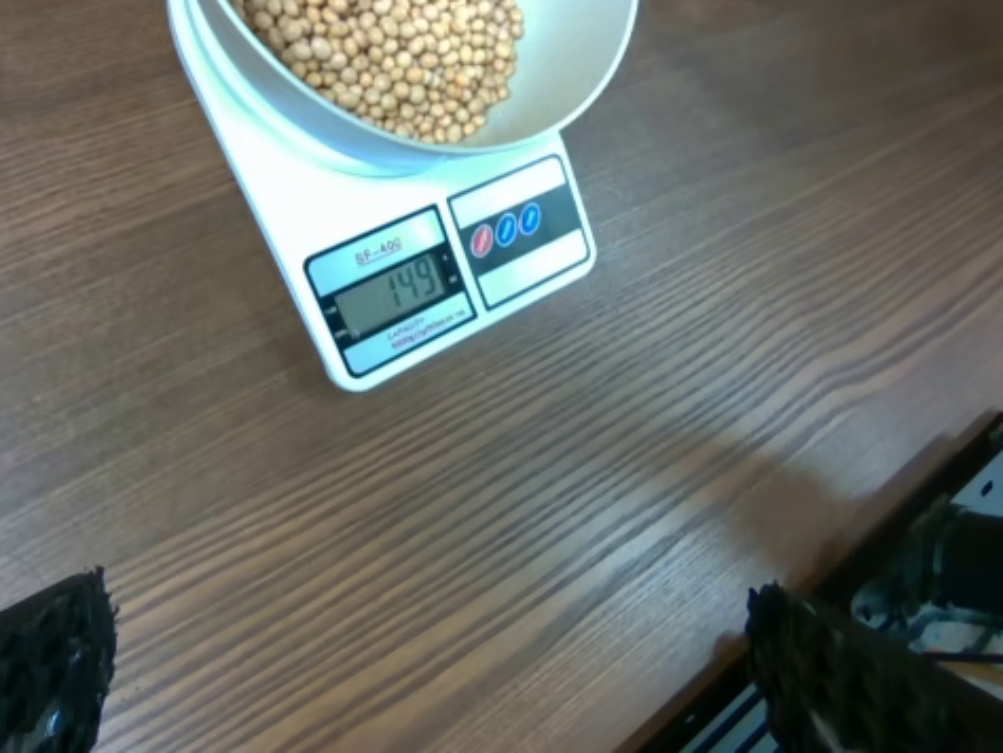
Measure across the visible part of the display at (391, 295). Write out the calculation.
Real span ≈ 4.7 cm
Endpoints: (345, 319), (438, 272)
Span in the image = √((438 - 345)² + (319 - 272)²) = 104 px
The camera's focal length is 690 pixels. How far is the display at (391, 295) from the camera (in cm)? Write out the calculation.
Distance from the camera = focal length · real span / span in the image = 690 · 4.7 / 104 = 31.2 cm
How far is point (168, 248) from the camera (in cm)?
27.8
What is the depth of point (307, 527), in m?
0.301
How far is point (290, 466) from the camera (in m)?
0.298
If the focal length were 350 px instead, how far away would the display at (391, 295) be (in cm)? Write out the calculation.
Distance from the camera = focal length · real span / span in the image = 350 · 4.7 / 104 = 15.8 cm
